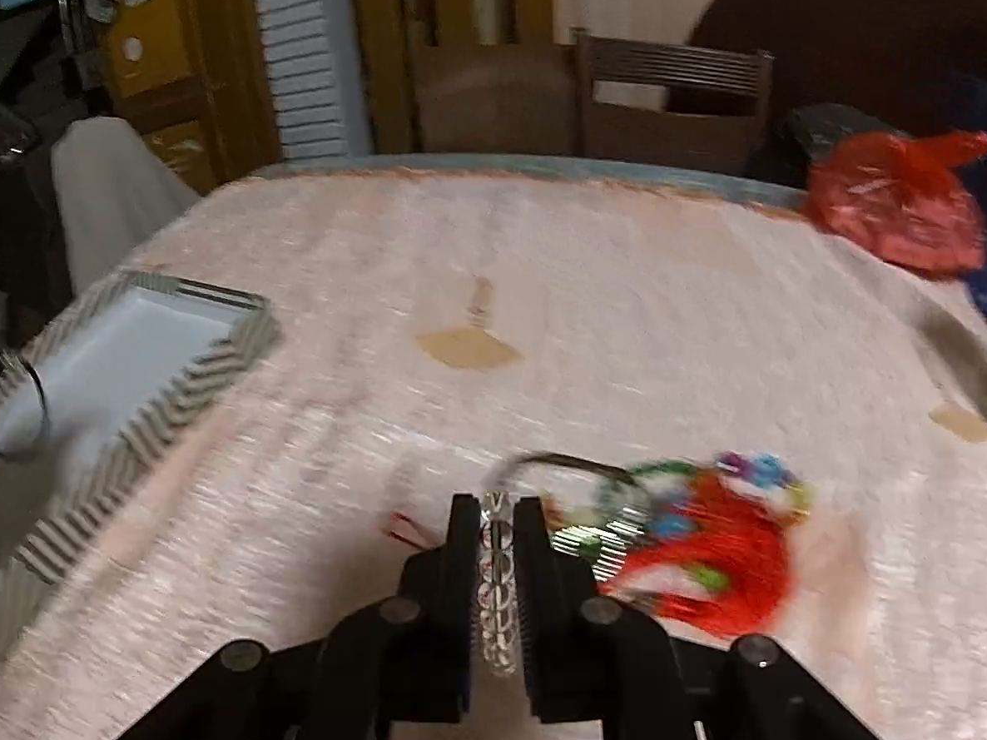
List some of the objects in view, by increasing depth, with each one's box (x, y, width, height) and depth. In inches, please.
1. brown wooden chair: [575, 30, 198, 144]; 33.1 in
2. brown wooden chair: [414, 44, 163, 112]; 36.7 in

